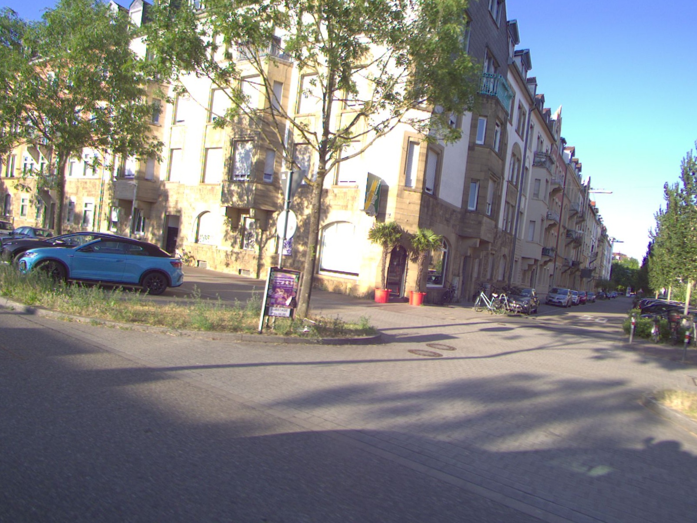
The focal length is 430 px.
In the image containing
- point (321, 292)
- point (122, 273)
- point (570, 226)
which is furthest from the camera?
point (570, 226)

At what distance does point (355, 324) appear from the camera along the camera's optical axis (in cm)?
1161

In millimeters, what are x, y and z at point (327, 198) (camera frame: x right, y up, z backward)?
(-977, 2943, -21151)

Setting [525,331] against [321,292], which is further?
[321,292]

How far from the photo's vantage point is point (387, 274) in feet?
63.7

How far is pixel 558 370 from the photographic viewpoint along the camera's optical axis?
919cm

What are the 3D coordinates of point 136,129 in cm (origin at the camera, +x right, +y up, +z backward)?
(-781, 468, -1664)

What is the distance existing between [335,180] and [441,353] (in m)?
13.1

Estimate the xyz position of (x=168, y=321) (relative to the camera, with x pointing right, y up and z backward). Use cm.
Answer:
(-327, -106, -806)

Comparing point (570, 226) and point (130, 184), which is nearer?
point (130, 184)

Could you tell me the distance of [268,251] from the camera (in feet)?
76.5

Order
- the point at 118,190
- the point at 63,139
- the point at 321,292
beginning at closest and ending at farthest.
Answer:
the point at 63,139 < the point at 321,292 < the point at 118,190

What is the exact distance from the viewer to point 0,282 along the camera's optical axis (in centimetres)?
934

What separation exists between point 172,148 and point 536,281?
3360 cm

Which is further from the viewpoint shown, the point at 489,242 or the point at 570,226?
the point at 570,226

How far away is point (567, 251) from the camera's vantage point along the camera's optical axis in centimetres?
5782

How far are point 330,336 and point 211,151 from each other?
21.0 meters

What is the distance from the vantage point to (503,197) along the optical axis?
29626 millimetres

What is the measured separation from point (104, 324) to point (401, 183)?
45.4 feet

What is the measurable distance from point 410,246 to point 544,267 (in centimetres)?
3018

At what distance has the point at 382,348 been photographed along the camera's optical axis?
9.21 metres

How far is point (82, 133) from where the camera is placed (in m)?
16.5

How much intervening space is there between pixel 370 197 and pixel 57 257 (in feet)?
36.9
